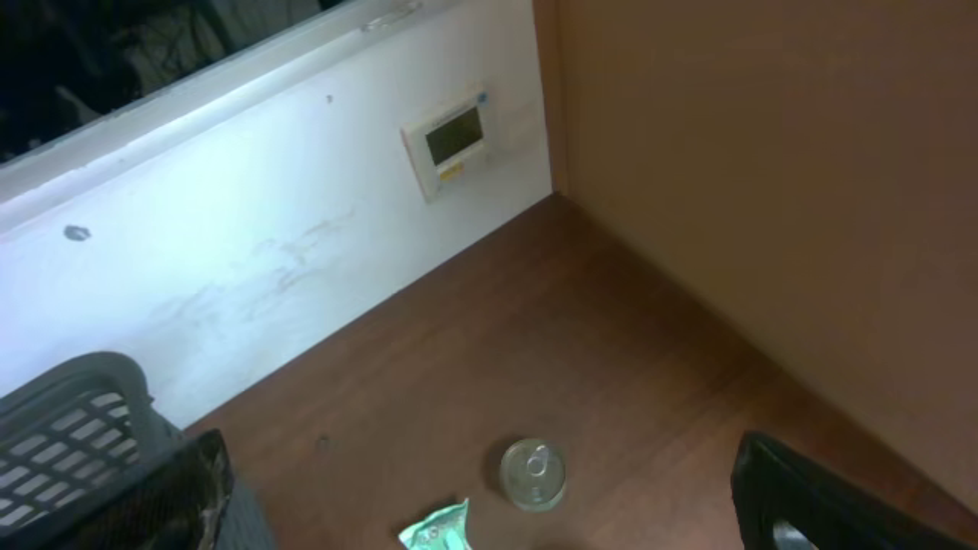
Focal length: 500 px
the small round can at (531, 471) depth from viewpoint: 22.2 in.
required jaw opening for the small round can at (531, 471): 2.9 in.
